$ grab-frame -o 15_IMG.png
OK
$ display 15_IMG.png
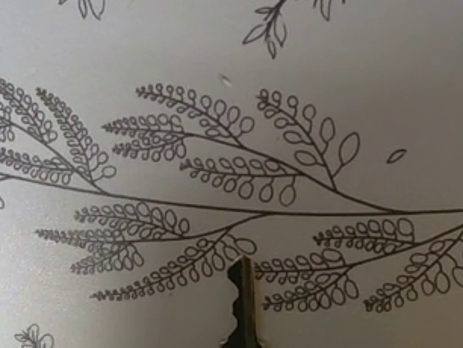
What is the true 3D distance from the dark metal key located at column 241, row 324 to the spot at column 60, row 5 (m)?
0.056

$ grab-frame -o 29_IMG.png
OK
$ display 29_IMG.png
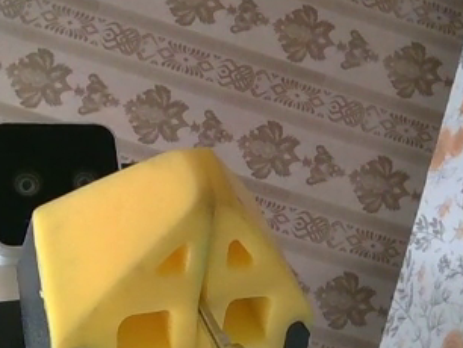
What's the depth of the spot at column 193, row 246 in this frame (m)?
0.098

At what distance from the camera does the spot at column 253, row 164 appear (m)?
0.682

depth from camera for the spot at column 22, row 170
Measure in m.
0.189

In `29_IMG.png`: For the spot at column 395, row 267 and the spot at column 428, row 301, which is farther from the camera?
spot at column 395, row 267

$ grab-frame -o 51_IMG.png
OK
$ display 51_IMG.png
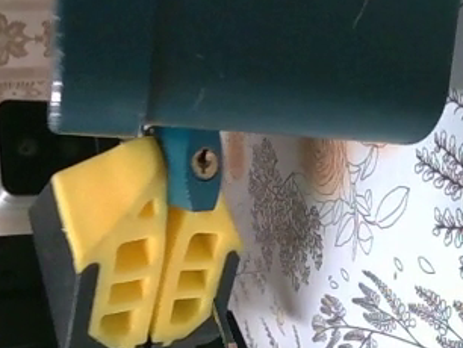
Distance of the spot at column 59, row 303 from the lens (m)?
0.175

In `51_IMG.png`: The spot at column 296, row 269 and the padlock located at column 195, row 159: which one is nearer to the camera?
padlock located at column 195, row 159

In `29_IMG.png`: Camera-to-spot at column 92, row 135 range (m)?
0.201

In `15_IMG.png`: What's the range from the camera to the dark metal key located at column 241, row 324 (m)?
0.094

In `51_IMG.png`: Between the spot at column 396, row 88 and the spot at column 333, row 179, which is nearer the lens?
spot at column 396, row 88

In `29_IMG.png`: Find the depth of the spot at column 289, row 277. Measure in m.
0.111

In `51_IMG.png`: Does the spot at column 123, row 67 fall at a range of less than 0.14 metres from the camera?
Yep

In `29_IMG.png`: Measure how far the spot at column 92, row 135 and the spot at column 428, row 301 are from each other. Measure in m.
0.404

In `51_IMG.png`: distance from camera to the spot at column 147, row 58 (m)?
0.095

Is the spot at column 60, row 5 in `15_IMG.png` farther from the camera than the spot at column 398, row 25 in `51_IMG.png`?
Nope

